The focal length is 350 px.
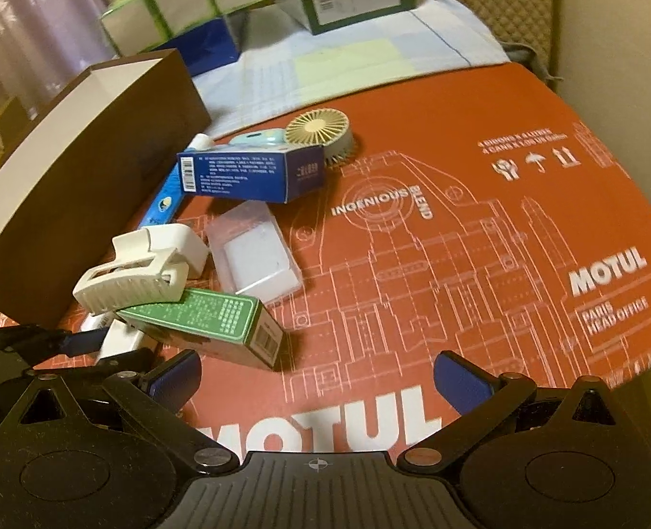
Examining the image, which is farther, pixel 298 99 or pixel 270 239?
pixel 298 99

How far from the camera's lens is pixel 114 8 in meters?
0.356

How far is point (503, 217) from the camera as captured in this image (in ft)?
0.877

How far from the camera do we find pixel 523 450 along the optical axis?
54 millimetres

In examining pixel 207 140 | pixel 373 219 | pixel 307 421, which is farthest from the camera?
pixel 207 140

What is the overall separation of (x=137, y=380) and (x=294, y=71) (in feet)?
1.547

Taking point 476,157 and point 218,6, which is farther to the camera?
point 218,6

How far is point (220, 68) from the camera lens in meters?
0.509

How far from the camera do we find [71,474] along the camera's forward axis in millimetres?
42

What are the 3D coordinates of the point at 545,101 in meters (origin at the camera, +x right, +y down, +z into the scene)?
(0.258, -0.190, 0.331)

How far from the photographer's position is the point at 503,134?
1.036 feet

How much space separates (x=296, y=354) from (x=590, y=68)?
98.3cm

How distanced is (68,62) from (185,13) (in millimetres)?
1381

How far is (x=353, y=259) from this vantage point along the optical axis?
0.277 m

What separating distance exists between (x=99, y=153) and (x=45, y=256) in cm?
11.8

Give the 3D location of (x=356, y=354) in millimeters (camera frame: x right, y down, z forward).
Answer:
(21, 60, 237)

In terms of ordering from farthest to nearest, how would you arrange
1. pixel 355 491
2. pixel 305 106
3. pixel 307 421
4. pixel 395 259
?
pixel 305 106 > pixel 395 259 > pixel 307 421 > pixel 355 491

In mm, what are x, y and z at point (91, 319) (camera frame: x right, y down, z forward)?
(-209, 49, 270)

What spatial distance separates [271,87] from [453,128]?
251mm

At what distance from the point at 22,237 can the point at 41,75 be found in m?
1.668

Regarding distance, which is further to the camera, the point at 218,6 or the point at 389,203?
the point at 218,6

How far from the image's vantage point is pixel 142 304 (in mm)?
225

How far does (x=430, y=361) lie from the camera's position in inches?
8.80
